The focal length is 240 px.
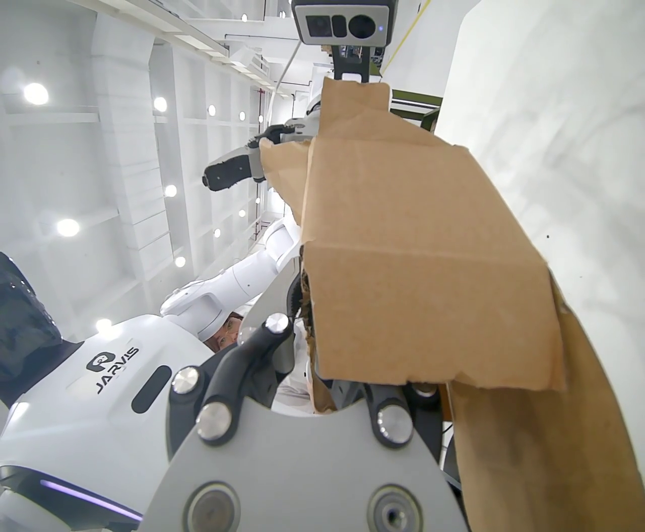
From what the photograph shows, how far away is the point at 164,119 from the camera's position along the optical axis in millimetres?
3999

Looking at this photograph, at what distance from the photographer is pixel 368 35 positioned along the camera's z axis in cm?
15.2

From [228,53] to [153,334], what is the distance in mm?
5356

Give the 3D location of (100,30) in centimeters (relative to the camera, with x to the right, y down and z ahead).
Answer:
(-296.4, -300.2, 276.6)

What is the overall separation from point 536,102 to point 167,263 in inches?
209.94

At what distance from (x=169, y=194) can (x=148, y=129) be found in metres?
1.141

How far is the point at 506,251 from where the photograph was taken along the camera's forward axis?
6.8 centimetres

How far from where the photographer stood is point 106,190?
11.558 ft

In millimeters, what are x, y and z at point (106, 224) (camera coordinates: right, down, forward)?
(-3387, -463, 3583)

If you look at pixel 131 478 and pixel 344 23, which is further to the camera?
pixel 131 478

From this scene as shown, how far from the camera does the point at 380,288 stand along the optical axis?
64 mm

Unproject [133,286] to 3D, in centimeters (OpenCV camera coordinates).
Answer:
(-323.6, 57.2, 396.6)

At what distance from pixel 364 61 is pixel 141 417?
0.468m

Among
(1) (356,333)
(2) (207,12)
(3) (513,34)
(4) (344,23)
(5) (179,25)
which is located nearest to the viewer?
(1) (356,333)

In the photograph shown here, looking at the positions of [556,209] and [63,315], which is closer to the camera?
[556,209]

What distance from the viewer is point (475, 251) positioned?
2.67 inches

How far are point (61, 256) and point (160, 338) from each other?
430.6 centimetres

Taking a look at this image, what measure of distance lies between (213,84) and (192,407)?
20.289ft

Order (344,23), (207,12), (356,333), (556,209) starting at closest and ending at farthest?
(356,333) < (344,23) < (556,209) < (207,12)

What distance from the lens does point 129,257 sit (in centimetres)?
400.6

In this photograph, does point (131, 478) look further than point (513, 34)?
No

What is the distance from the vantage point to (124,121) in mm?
3358

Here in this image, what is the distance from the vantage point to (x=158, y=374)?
32.8 cm
